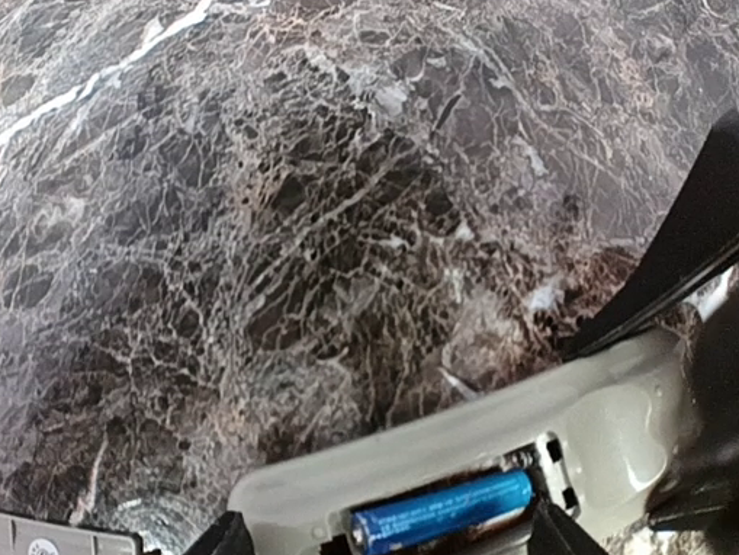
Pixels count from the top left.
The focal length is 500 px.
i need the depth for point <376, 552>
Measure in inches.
Close to 3.6 inches.
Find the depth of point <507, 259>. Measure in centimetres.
Somewhere near 14.4 centimetres.
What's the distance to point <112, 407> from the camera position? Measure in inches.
About 4.9 inches.
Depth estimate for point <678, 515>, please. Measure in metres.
I'd estimate 0.099 metres.
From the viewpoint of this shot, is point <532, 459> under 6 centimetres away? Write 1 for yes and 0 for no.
0
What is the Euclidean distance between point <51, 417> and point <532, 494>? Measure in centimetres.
Roughly 13.1 centimetres in a straight line.
